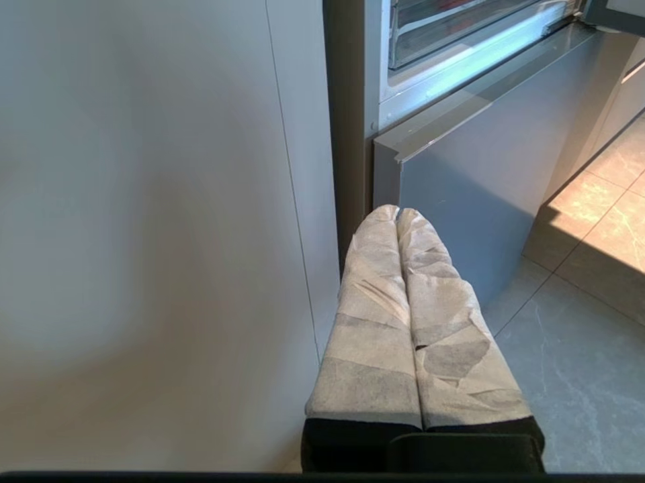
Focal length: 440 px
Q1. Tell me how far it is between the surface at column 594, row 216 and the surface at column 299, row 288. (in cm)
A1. approx 131.5 cm

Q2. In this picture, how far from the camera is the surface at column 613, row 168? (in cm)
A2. Roughly 162.9 cm from the viewpoint.

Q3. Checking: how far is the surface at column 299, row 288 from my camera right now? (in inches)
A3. Its depth is about 24.7 in.

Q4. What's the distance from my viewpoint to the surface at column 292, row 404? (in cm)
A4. Around 81.4 cm.

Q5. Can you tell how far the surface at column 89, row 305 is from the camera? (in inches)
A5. 15.6 in, roughly.

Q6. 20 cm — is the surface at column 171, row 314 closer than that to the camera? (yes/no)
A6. no

